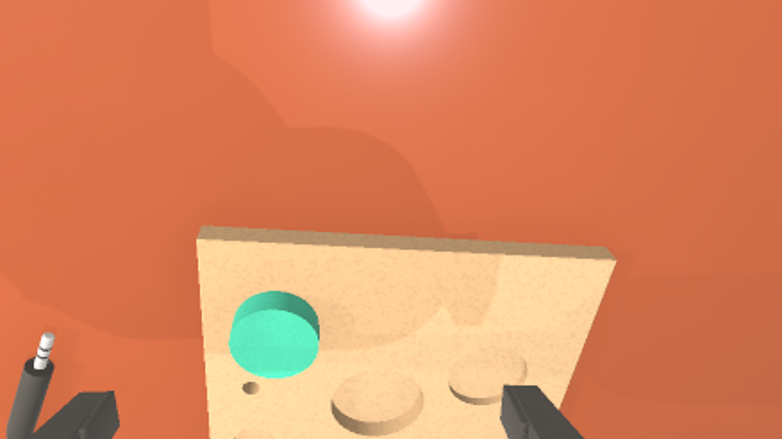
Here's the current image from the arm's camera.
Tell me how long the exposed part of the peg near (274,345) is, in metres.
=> 0.009
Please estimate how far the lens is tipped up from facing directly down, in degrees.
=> 28
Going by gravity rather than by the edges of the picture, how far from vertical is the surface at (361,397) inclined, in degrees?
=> 90
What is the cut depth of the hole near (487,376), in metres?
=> 0.003
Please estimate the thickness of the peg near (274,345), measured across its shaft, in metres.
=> 0.026
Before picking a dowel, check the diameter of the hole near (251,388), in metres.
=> 0.006
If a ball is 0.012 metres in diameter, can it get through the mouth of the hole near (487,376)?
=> Yes
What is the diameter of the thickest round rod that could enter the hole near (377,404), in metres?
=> 0.031
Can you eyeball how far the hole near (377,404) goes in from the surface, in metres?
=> 0.006
